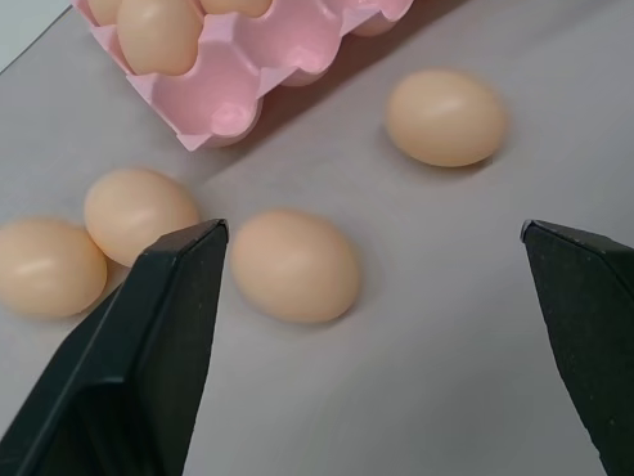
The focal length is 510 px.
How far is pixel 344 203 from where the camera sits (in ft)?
0.676

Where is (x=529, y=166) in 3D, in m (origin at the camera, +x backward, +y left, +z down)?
(-0.199, -0.085, -0.029)

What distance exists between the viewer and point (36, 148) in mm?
247

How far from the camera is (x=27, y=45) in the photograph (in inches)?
11.06

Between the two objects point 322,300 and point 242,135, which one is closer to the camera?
point 322,300

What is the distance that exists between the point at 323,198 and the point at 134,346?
15.2 cm

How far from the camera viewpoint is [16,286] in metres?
0.179

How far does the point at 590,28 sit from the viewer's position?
0.224 meters

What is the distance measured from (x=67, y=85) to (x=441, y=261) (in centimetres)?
21.3

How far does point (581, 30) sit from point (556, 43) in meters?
0.015

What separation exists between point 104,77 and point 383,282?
185 mm

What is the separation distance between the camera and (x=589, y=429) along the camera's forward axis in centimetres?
7.9

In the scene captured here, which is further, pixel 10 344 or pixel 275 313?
pixel 10 344

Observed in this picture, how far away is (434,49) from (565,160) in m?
0.082

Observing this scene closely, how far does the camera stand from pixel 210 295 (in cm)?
9.0

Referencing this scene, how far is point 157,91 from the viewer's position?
0.215 meters

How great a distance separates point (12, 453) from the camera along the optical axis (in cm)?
5.6

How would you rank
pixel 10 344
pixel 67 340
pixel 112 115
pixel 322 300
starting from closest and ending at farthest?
pixel 67 340 < pixel 322 300 < pixel 10 344 < pixel 112 115

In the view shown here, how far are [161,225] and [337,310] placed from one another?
71 mm

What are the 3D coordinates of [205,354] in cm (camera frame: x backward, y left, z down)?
(-8.6, 1.9, 1.9)

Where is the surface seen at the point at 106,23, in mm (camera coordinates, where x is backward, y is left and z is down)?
(-245, 104, -106)

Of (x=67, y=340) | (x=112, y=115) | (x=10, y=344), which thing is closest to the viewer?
(x=67, y=340)

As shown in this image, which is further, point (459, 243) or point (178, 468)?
point (459, 243)
